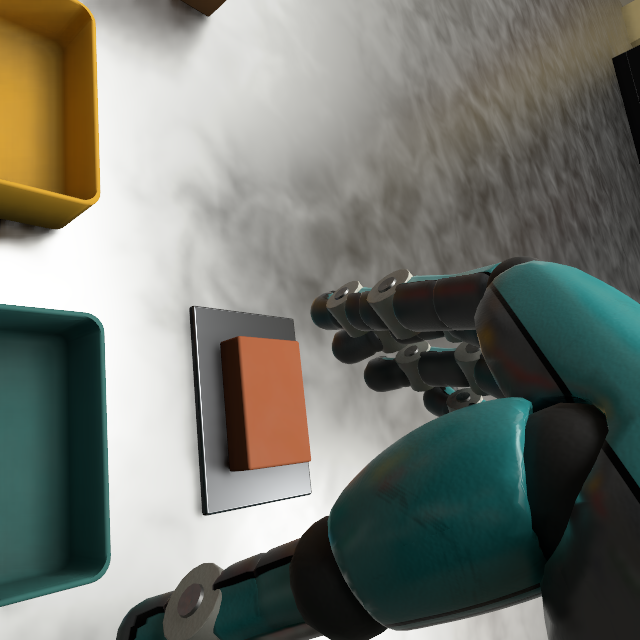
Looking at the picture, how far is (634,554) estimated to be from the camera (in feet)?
0.145

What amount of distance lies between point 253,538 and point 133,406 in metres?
0.127

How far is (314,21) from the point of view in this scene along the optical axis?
60.6 centimetres

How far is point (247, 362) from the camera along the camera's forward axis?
385 millimetres

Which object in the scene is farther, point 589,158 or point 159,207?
point 589,158

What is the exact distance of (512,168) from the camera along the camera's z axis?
0.978 meters

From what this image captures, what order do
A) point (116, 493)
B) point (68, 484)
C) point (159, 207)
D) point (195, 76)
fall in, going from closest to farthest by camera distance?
point (68, 484), point (116, 493), point (159, 207), point (195, 76)

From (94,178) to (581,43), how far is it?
1.875 metres

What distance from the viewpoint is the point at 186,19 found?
1.508ft

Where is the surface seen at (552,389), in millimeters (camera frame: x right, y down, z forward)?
(25, 8, 62)

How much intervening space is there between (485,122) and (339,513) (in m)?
0.972

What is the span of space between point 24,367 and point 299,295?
0.772 feet

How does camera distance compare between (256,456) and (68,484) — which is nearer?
(68,484)

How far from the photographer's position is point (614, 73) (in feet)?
6.871

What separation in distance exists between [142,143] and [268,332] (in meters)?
0.164

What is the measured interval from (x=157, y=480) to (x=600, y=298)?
323 mm

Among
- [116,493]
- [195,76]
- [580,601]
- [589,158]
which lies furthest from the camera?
[589,158]

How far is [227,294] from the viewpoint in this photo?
0.423 metres

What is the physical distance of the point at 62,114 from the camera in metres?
0.348

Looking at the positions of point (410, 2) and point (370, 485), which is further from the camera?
point (410, 2)

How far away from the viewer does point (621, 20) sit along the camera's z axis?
2.635 meters

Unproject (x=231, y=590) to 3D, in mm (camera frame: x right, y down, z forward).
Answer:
(-12, 36, 75)

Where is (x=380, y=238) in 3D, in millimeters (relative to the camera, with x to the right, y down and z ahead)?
(65, -87, 603)
